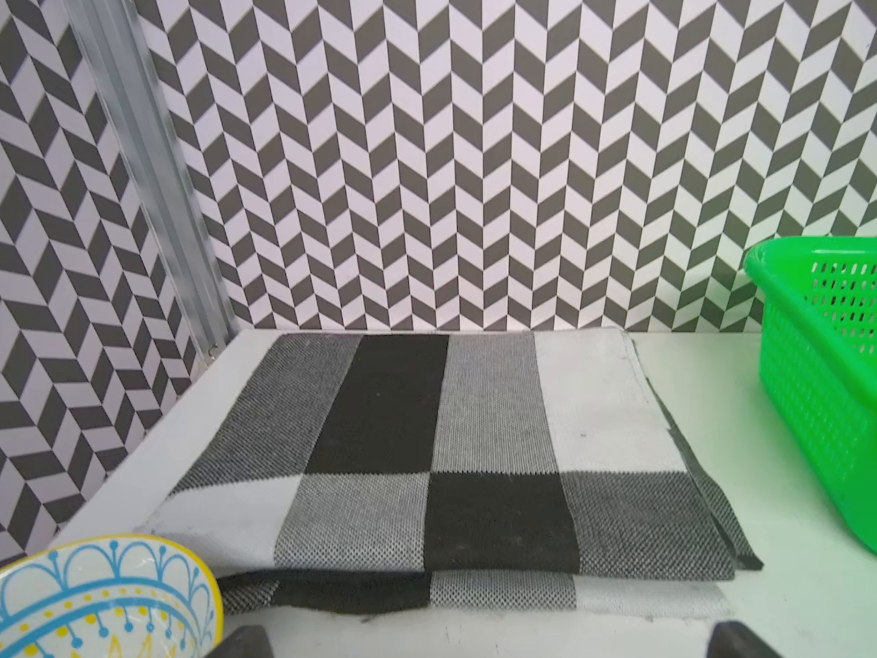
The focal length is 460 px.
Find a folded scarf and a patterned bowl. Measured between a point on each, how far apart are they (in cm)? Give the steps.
Folded scarf: pixel (446, 459), depth ≈ 30.6 cm
Patterned bowl: pixel (19, 644), depth ≈ 18.2 cm
Offset across the image ≈ 17.7 cm
Depth offset = 30.6 - 18.2 = 12.4 cm
Total distance = √(offset across the image² + depth offset²) = √(17.7² + 12.4²) = 21.6 cm
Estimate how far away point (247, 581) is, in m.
0.24
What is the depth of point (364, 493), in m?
0.28
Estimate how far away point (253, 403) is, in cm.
36.4
